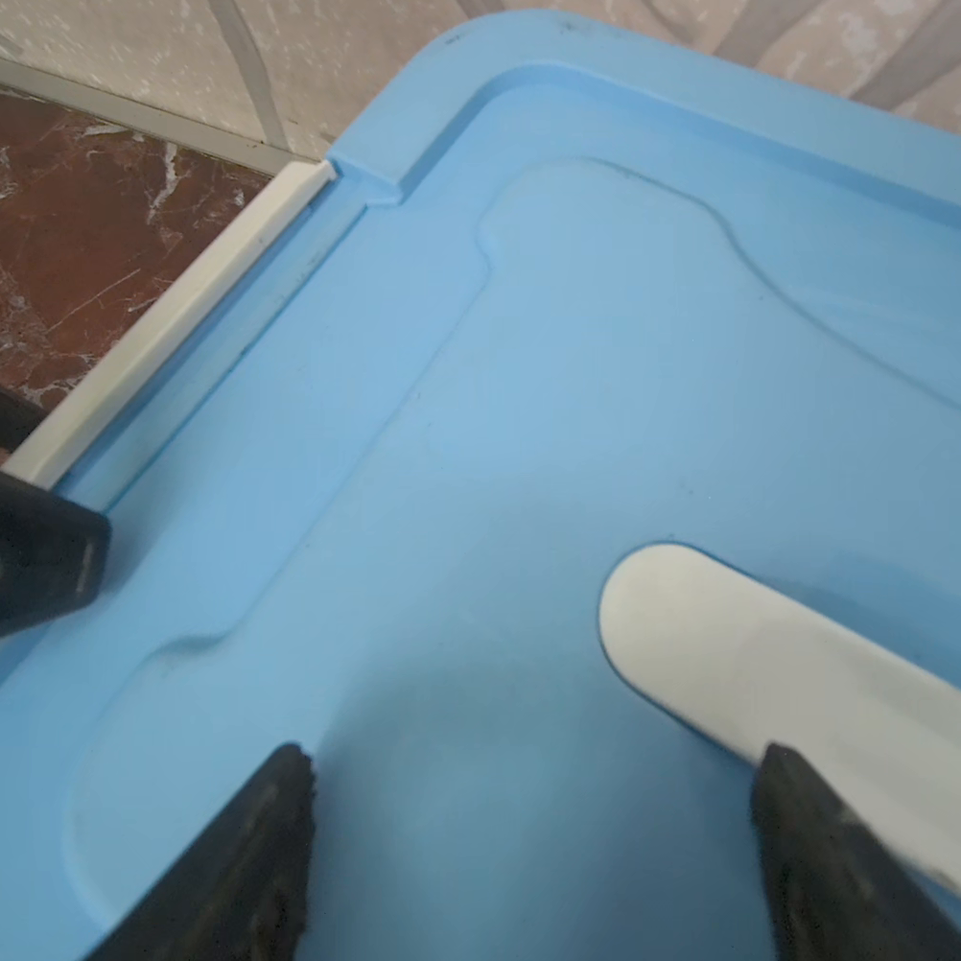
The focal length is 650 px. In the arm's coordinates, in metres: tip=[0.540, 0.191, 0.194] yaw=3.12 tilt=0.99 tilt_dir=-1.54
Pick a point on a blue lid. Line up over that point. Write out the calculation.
Blue lid: pixel (643, 298)
Going straight down, the gripper lands at: (520, 776)
Offset right in the picture ≈ 0.026 m
Offset up in the picture ≈ 0.081 m
Picture right, in the arm's axes = (cos(yaw), sin(yaw)) = (cos(3.12), sin(3.12)) = (-1.000, 0.022)
Picture up, in the arm's axes = (-sin(yaw), cos(yaw)) = (-0.022, -1.000)
Move = offset right * picture right + offset up * picture up = 0.026 * (-1.000, 0.022) + 0.081 * (-0.022, -1.000) = (-0.028, -0.080) m
Goal = tip + move = (0.540, 0.191) + (-0.028, -0.080) = (0.512, 0.111) m
Length of the move = sqrt((-0.028)^2 + (-0.080)^2) = 0.085 m
Lined up before the move (within 0.02 m)? 0.085 >= 0.02, so no
